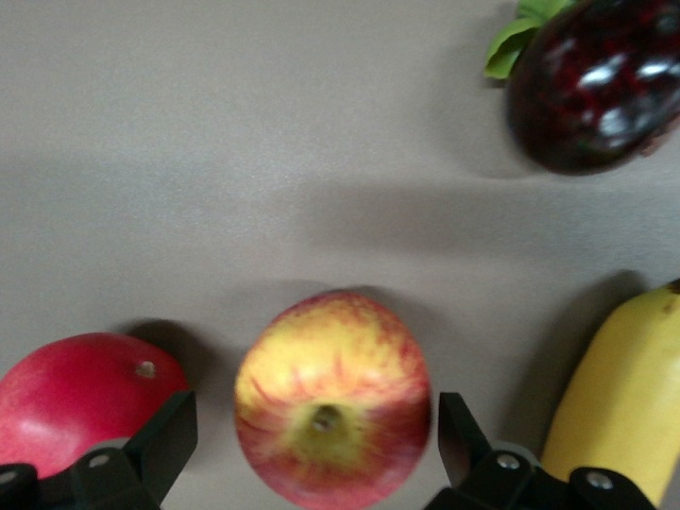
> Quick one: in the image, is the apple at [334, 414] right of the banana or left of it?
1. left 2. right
1.
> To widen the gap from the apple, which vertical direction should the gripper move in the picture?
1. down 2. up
1.
